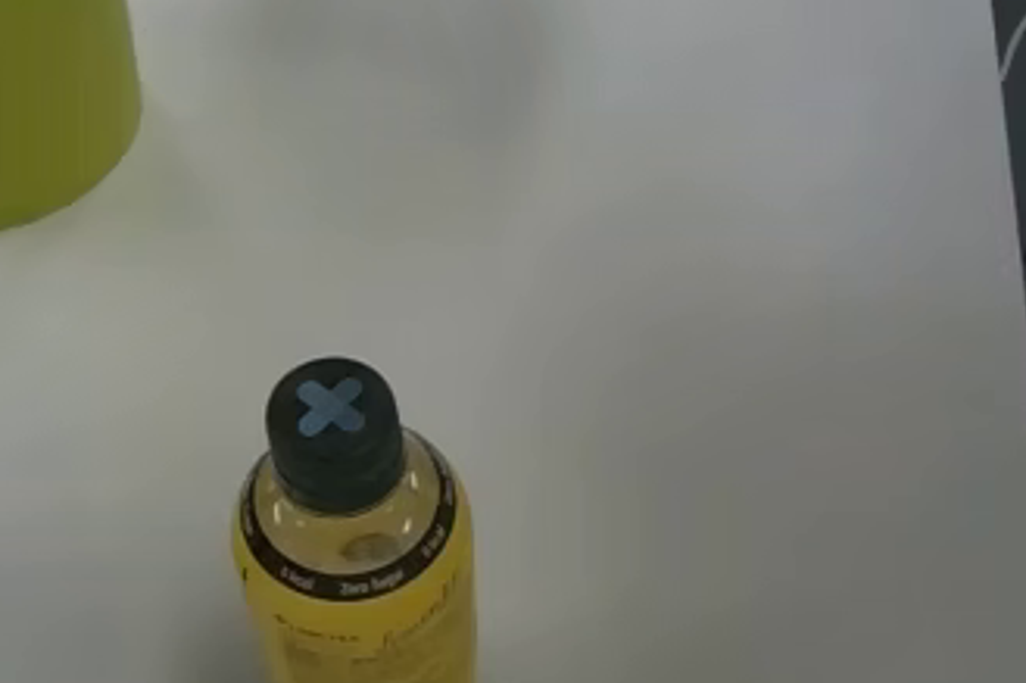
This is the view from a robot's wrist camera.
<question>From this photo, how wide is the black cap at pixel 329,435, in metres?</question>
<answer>0.029 m</answer>
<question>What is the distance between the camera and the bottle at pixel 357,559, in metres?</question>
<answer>0.296 m</answer>
